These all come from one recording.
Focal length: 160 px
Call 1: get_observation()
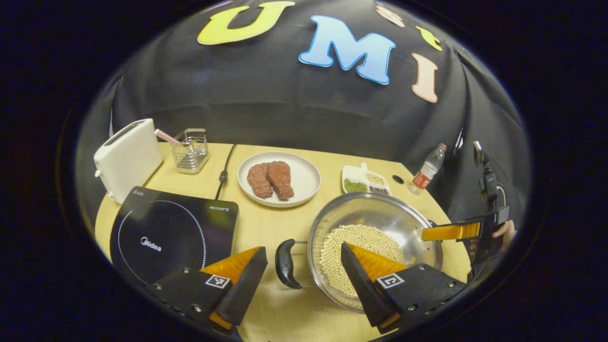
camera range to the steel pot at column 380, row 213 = 306 mm
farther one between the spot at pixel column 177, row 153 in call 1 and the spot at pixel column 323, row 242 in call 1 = The spot at pixel column 177, row 153 in call 1
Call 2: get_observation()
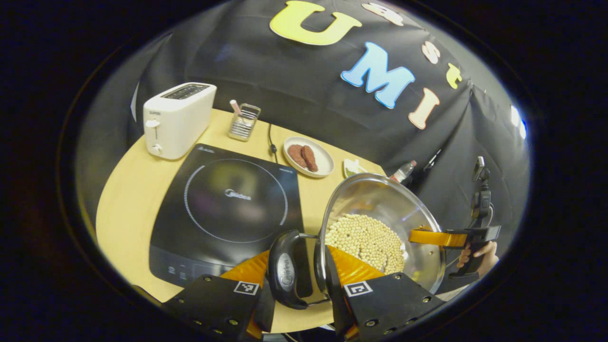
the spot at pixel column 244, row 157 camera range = 362 mm
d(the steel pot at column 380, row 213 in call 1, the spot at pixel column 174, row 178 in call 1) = 549 mm
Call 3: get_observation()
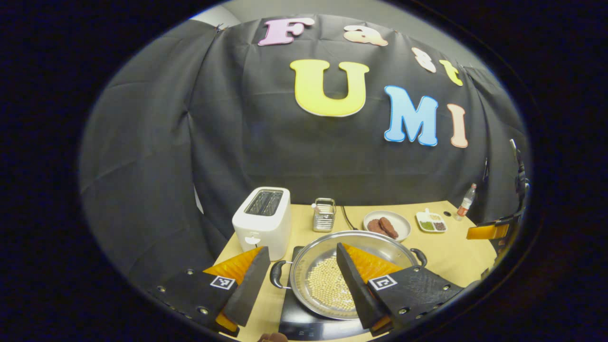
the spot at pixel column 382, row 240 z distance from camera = 322 mm
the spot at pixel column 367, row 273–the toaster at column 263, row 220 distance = 306 mm
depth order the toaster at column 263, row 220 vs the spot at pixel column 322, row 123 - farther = The spot at pixel column 322, row 123
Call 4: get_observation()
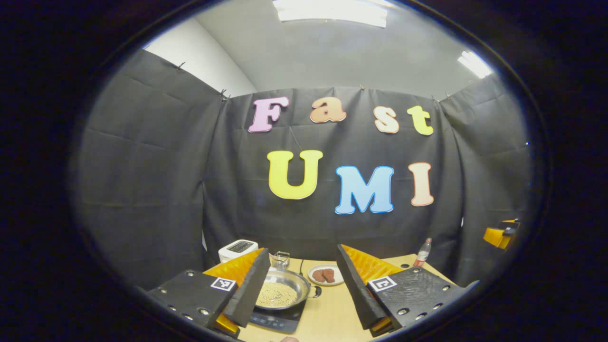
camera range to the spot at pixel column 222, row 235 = 944 mm
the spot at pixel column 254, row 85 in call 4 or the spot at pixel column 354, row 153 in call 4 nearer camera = The spot at pixel column 354, row 153 in call 4
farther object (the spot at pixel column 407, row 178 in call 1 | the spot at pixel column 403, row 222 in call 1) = The spot at pixel column 407, row 178 in call 1
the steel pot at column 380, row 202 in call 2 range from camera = 256 mm
